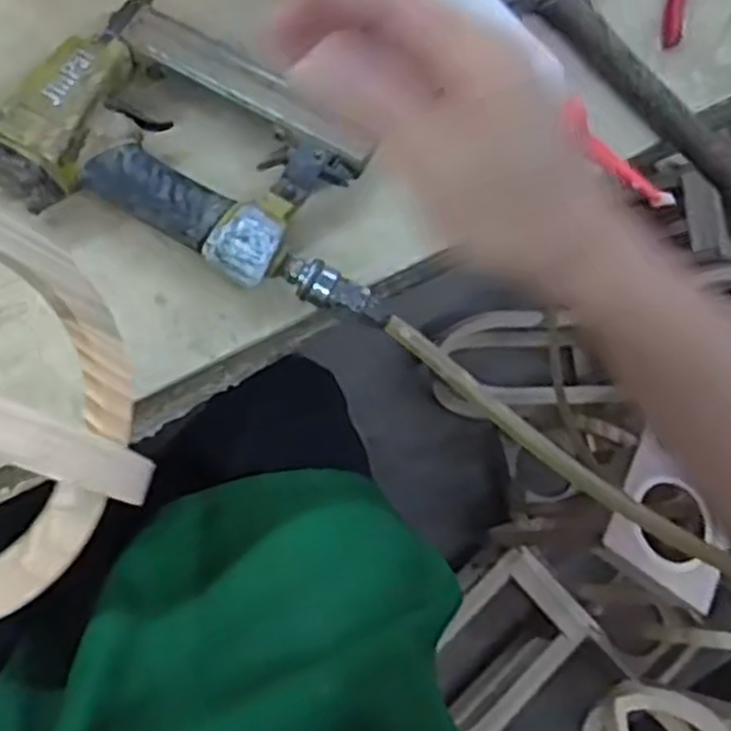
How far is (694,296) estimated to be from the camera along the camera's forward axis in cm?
31.5

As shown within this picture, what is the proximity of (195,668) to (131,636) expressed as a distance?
4.5 centimetres

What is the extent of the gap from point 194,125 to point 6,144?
4.42 inches

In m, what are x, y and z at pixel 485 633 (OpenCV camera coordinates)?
(0.134, 0.334, 1.150)

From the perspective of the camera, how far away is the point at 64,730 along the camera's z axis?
0.461 metres

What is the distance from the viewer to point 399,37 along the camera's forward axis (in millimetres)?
256

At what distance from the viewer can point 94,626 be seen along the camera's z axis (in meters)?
0.516

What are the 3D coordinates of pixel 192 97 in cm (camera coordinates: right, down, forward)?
(-10.4, -15.9, 45.8)

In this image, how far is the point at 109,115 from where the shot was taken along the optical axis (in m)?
0.425

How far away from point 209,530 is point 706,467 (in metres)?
0.335

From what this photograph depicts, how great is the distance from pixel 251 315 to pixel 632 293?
210mm

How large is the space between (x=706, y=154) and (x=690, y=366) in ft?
0.759

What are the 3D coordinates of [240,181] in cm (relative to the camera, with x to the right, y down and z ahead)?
(-7.3, -10.5, 44.9)

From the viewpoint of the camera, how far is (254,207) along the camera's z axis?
0.424 m

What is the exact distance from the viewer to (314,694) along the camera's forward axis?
1.622ft

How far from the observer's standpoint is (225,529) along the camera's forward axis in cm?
57.8

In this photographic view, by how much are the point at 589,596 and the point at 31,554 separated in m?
0.831

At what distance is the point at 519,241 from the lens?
27.9 cm
